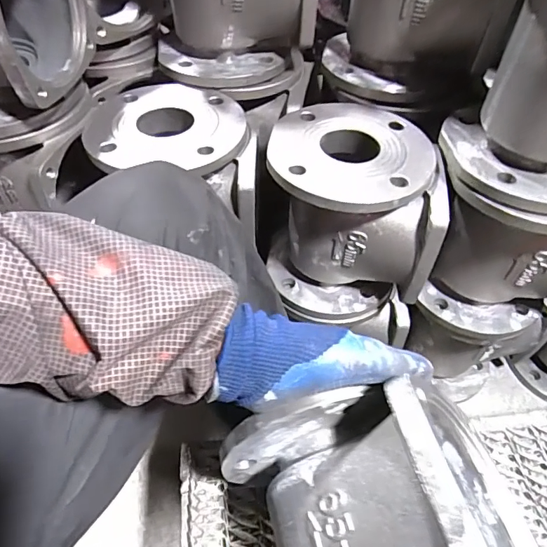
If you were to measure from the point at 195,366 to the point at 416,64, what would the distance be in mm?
447

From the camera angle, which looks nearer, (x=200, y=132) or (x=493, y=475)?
(x=493, y=475)

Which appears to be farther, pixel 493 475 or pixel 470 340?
pixel 470 340

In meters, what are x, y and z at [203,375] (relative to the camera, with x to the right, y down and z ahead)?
(-0.040, 0.059, 0.261)

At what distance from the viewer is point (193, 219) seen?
0.330 metres

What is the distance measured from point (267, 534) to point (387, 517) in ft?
0.678

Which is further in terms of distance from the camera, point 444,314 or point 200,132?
point 444,314

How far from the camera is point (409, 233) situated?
18.54 inches

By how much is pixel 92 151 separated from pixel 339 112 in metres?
0.278

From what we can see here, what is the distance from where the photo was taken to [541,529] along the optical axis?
1.386ft

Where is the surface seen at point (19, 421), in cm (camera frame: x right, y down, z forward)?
(-16.0, 9.3, 28.4)

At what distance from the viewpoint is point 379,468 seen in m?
0.272

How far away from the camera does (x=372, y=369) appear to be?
29.2 cm

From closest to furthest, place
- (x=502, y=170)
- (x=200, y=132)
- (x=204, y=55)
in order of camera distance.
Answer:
1. (x=502, y=170)
2. (x=200, y=132)
3. (x=204, y=55)

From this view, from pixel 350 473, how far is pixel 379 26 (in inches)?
18.56

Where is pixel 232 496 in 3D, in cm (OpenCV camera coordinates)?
(-4.0, 21.6, 43.6)

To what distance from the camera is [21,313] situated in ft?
0.798

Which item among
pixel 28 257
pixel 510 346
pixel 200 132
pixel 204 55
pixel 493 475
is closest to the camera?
pixel 28 257

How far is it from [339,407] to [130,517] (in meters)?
0.438

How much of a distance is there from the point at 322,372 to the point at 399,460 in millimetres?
66

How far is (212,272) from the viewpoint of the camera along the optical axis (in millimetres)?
283

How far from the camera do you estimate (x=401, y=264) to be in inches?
19.38

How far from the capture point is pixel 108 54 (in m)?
0.593
